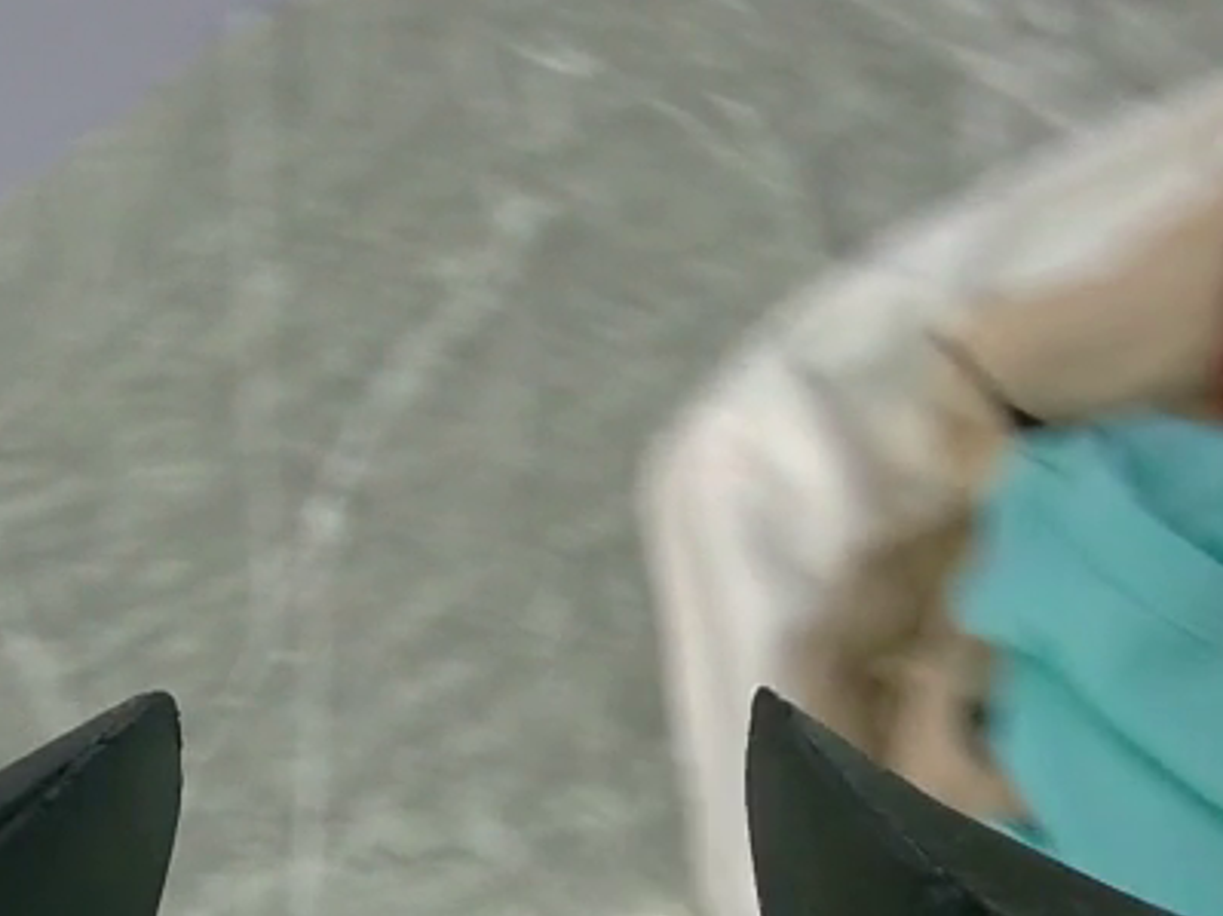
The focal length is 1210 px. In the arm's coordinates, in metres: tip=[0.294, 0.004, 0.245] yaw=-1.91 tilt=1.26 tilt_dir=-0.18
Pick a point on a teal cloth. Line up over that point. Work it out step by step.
Teal cloth: pixel (1215, 608)
Going straight down, the gripper lands at: (843, 893)
Gap right in the picture: about 0.097 m
Gap up in the picture: about 0.043 m
Picture right, in the arm's axes = (cos(yaw), sin(yaw)) = (cos(-1.91), sin(-1.91)) = (-0.333, -0.943)
Picture up, in the arm's axes = (-sin(yaw), cos(yaw)) = (0.943, -0.333)
Move = gap right * picture right + gap up * picture up = 0.097 * (-0.333, -0.943) + 0.043 * (0.943, -0.333) = (0.008, -0.106) m
New position = tip + move = (0.294, 0.004) + (0.008, -0.106) = (0.302, -0.102) m
Length of the move = sqrt(0.008^2 + (-0.106)^2) = 0.106 m
Lined up before moving (within 0.02 m)? 0.106 >= 0.02, so no
